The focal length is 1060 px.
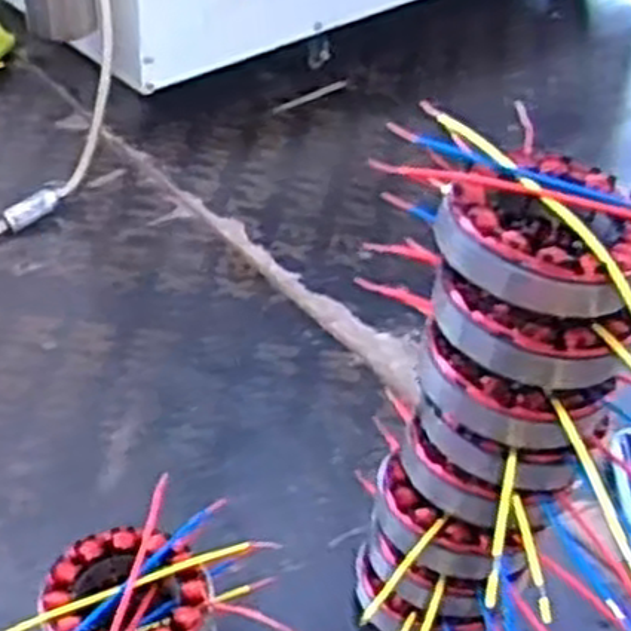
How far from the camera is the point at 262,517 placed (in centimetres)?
63.6

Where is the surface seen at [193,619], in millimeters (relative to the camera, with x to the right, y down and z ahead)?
(-60, 150, 506)

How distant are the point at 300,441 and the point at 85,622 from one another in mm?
227

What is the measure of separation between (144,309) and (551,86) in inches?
20.74

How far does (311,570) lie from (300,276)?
0.274 metres

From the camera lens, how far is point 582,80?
109.7cm

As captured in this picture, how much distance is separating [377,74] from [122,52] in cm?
28.0

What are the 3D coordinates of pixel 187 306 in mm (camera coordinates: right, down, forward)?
(-95, -6, 789)

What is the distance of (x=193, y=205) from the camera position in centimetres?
89.4

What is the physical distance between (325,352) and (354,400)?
56 millimetres

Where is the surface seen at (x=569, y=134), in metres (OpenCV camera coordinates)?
(0.248, -0.175, 1.103)

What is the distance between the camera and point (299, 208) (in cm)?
90.2

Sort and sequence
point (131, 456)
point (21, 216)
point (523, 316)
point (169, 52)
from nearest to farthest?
point (523, 316)
point (131, 456)
point (21, 216)
point (169, 52)

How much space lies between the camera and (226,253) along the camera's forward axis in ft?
2.776

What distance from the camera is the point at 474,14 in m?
1.317

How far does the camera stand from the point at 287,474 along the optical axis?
0.667m

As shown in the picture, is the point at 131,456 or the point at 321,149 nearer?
the point at 131,456

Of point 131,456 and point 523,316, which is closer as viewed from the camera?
point 523,316

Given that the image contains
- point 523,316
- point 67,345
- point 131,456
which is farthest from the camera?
point 67,345

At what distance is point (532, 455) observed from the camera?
1.586 feet

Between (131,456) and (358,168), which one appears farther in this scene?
(358,168)

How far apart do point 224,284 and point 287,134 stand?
246 millimetres

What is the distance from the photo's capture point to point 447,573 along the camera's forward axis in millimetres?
526
